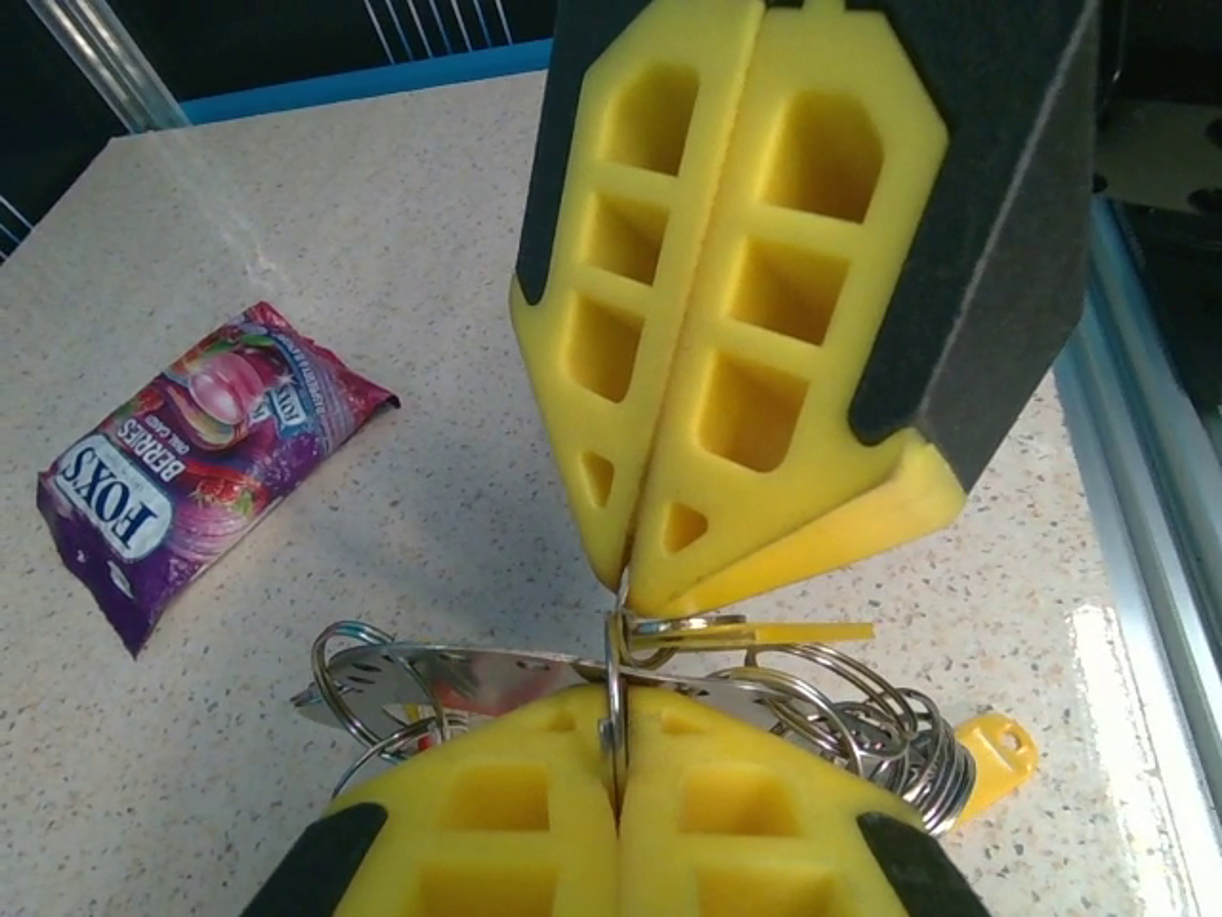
### Suppose someone stood far beyond both objects, looking straight back toward the camera. Which would be farther from them, the metal strip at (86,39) or the purple snack packet at (176,476)?
the purple snack packet

### Sweeping sideways from the photo's centre, which direction gets you to the metal strip before you hit the edge, right or left?
left

### A list sorted from nearest to farthest from the camera puts the metal strip before the purple snack packet at (176,476). Is that order wrong or correct?
wrong

### If a printer prints this photo starting from its bottom edge, which of the purple snack packet at (176,476) or the metal strip gets printed first?
the purple snack packet

